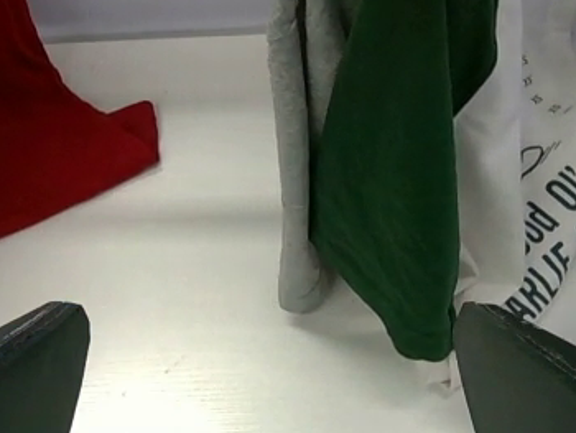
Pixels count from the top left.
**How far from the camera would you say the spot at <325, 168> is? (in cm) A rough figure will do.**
36

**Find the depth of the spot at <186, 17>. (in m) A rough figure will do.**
0.77

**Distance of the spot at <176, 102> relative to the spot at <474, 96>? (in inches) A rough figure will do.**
16

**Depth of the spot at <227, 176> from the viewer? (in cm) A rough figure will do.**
61

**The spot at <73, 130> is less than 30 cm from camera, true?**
No

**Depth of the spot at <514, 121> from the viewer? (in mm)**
359

